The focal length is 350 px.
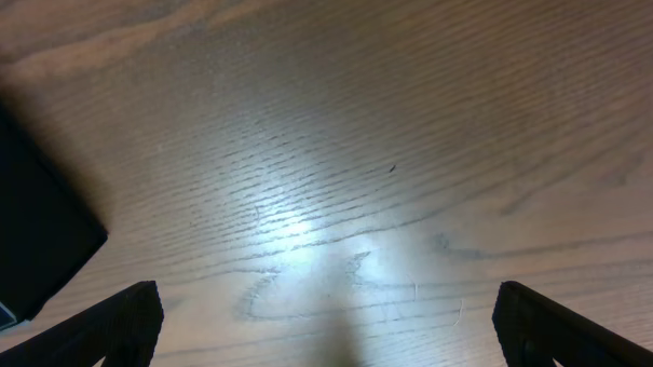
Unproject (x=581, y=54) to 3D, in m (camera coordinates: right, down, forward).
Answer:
(0.149, -0.076, 0.203)

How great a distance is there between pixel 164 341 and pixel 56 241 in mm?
140

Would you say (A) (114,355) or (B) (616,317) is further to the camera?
(B) (616,317)

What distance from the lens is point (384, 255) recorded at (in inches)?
10.57

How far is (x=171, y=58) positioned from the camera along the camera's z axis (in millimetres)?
209

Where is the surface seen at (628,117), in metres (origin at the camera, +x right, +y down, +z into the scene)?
(0.190, -0.042, 0.218)

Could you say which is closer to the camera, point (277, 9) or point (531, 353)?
point (531, 353)

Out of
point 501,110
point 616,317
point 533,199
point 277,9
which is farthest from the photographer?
point 616,317

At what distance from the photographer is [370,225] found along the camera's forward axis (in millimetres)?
257

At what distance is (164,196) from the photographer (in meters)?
0.250

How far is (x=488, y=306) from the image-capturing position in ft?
0.948

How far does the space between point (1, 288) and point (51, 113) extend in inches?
4.29

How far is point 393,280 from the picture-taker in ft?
0.915

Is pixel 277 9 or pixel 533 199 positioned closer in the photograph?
pixel 277 9

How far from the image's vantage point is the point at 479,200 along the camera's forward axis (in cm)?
24.6

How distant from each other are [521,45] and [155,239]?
28.0cm

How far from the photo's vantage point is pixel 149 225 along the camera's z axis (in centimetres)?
26.1

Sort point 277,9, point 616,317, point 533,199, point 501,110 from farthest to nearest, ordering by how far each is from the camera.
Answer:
1. point 616,317
2. point 533,199
3. point 501,110
4. point 277,9

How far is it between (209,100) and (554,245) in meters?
0.267

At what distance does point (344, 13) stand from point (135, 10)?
0.120m

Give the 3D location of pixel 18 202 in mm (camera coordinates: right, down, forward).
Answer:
(-190, 12, 214)

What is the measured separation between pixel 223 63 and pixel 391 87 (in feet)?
0.335

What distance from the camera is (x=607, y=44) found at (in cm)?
20.1
